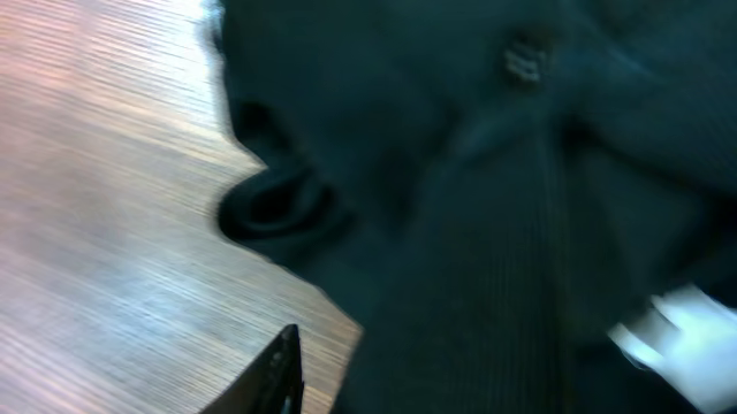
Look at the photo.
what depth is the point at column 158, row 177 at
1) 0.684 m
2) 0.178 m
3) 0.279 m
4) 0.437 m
2
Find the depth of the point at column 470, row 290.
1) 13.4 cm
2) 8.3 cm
2
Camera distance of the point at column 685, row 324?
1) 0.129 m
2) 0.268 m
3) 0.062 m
1
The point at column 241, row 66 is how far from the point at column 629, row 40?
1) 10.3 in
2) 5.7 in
2
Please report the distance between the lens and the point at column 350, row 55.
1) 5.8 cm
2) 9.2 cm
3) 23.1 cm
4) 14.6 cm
4
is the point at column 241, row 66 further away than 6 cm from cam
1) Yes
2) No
1
